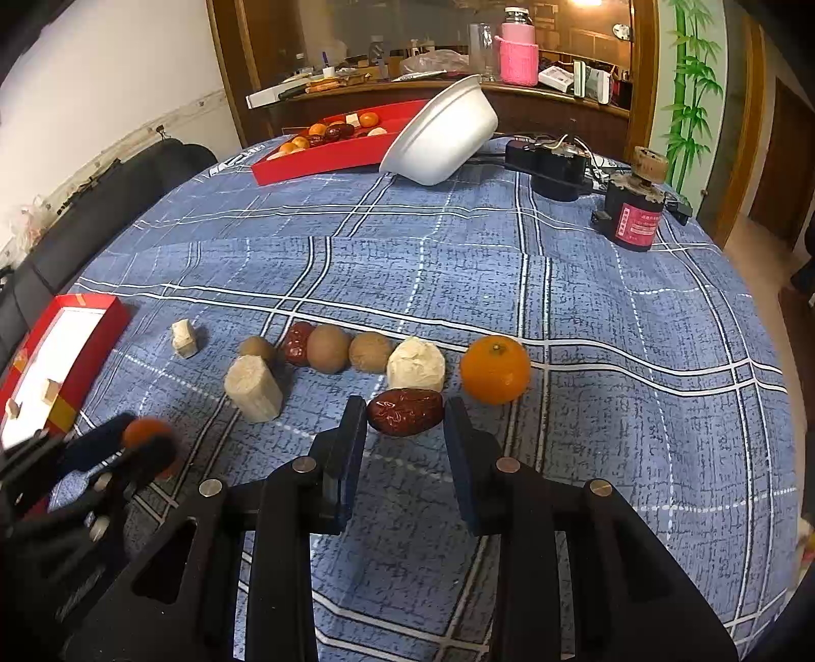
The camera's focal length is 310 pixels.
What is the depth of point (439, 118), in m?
0.218
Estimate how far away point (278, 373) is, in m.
0.170
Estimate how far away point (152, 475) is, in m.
0.101
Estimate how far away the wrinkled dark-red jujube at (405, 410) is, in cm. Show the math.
Real span ≈ 1.9 cm
Endpoints: (404, 388), (407, 436)
Apparent span = √((407 − 404)² + (436 − 388)²) = 48 px
Distance = focal length × real span / apparent span = 310 × 1.9 / 48 = 12.3 cm
